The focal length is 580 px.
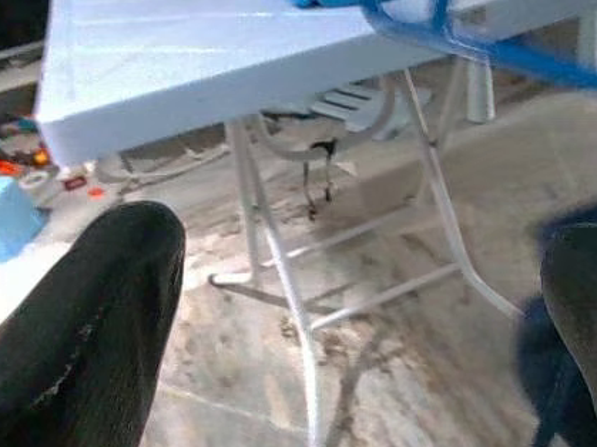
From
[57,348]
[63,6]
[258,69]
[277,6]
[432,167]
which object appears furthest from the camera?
[432,167]

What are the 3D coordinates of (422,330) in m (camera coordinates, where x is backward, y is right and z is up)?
(-1.139, 0.246, -0.211)

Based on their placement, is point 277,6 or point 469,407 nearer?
point 277,6

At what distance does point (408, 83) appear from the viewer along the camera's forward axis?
3.337 ft

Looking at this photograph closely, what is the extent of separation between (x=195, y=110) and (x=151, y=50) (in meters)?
0.126

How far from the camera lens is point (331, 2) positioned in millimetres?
567

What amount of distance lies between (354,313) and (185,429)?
36.6 cm

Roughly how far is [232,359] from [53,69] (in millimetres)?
755

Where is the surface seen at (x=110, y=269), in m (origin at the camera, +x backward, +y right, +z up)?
(-0.076, -0.024, -0.006)

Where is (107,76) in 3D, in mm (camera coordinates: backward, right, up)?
(-508, -164, 128)

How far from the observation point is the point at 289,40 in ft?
1.640

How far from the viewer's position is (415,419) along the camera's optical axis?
3.255ft

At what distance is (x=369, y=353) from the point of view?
1.120 m

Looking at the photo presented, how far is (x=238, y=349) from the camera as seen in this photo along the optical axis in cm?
119.7

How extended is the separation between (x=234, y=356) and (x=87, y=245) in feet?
3.738

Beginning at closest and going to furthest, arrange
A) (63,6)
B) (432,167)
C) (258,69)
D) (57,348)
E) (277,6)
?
1. (57,348)
2. (258,69)
3. (277,6)
4. (63,6)
5. (432,167)

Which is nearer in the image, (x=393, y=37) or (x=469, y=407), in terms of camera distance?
(x=393, y=37)

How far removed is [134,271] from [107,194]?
1834 mm

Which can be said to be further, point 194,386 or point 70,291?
point 194,386

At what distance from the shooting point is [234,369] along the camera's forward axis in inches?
45.59

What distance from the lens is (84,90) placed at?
1.580 feet

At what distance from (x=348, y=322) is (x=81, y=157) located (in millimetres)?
828

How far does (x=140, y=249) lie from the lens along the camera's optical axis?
0.275 ft
